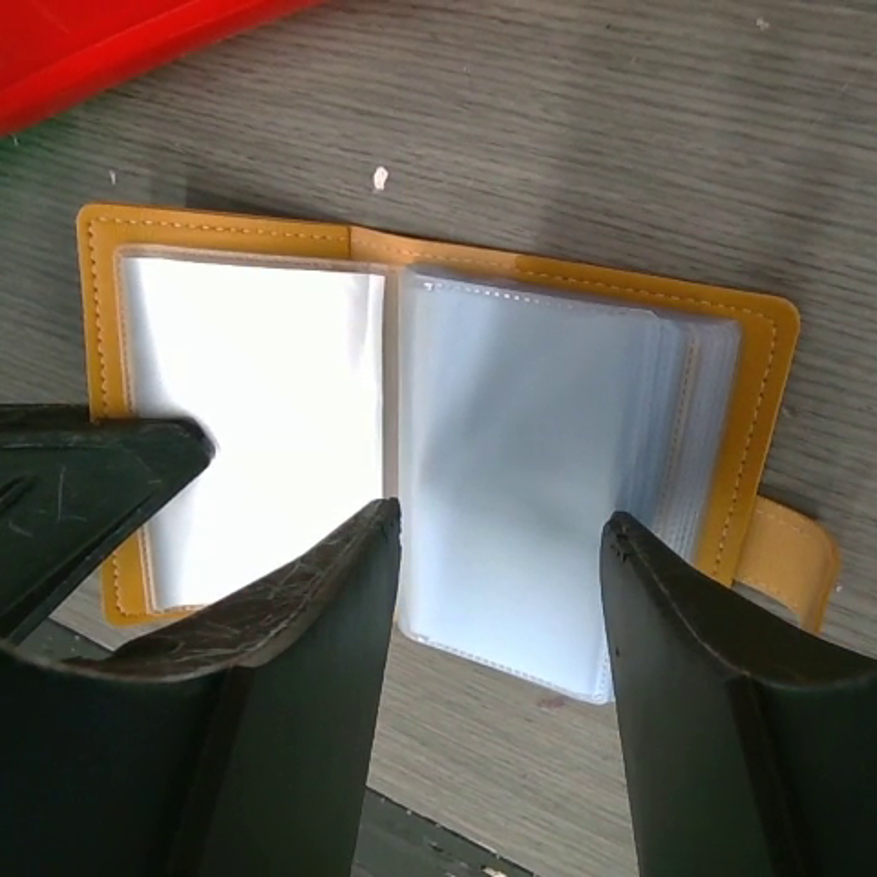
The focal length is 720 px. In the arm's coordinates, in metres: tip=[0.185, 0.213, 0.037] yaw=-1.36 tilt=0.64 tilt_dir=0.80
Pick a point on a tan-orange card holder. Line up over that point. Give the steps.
Tan-orange card holder: at (757, 543)
Spot straight below the gripper: (515, 504)
Error right in the picture ~ 0.050 m
Error up in the picture ~ -0.005 m
Picture right, in the arm's axes = (cos(yaw), sin(yaw)) = (cos(-1.36), sin(-1.36)) = (0.209, -0.978)
Picture up, in the arm's axes = (-sin(yaw), cos(yaw)) = (0.978, 0.209)
Move = error right * picture right + error up * picture up = 0.050 * (0.209, -0.978) + (-0.005) * (0.978, 0.209) = (0.006, -0.050) m
New position = tip + move = (0.185, 0.213) + (0.006, -0.050) = (0.191, 0.163) m
Distance to move = sqrt(0.006**2 + (-0.050)**2) = 0.050 m
Already lined up (within 0.02 m)? 0.050 >= 0.02, so no
